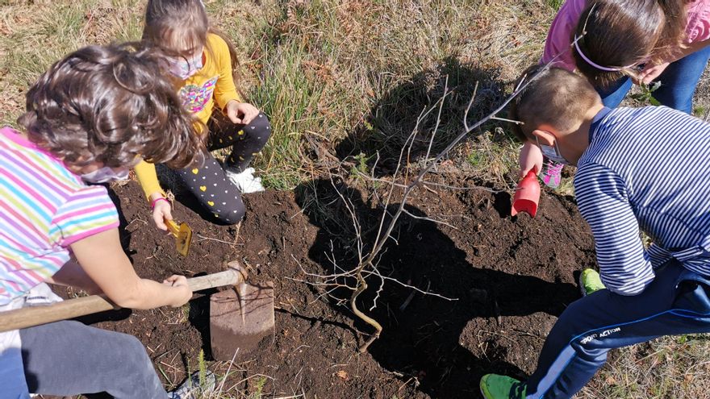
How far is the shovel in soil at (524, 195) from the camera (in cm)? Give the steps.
Endpoints: (534, 168), (526, 213)
Physical span: about 21.5 cm
Span in pixels = sqrt((534 - 526)^2 + (213 - 168)^2) = 46 px
Focal length: about 530 px
Depth = focal length * physical span / span in pixels = 530 * 21.5 / 46 = 247.7 cm
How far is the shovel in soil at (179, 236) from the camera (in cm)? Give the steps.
Endpoints: (170, 220), (186, 256)
Physical span: about 15.9 cm
Span in pixels = sqrt((186 - 170)^2 + (256 - 220)^2) = 39 px
Depth = focal length * physical span / span in pixels = 530 * 15.9 / 39 = 216.1 cm
